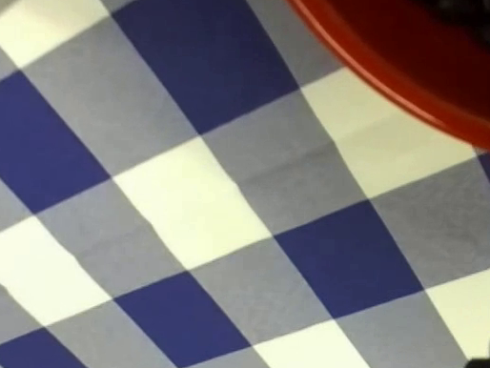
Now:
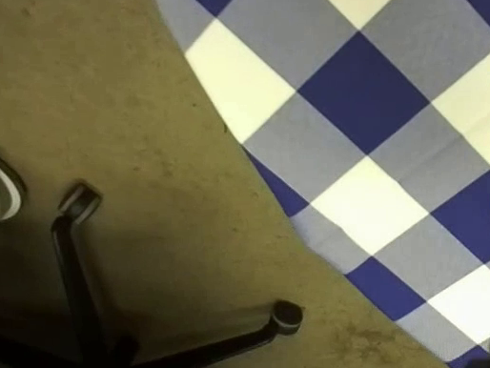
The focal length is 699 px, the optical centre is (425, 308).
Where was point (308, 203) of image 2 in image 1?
out of view
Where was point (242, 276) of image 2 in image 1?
hidden
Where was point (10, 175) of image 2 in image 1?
out of view
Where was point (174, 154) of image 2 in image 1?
out of view
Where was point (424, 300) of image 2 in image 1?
out of view
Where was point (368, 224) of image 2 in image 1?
out of view
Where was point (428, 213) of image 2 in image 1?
out of view
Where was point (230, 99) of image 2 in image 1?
out of view
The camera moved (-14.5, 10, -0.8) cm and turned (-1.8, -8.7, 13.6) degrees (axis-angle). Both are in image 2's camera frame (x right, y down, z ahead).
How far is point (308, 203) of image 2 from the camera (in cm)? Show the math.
Match in image 1: out of view, so can't triangulate
Depth ≈ 35.9 cm
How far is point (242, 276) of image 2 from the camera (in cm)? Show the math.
Match in image 1: hidden, so can't triangulate
Depth ≈ 140.6 cm
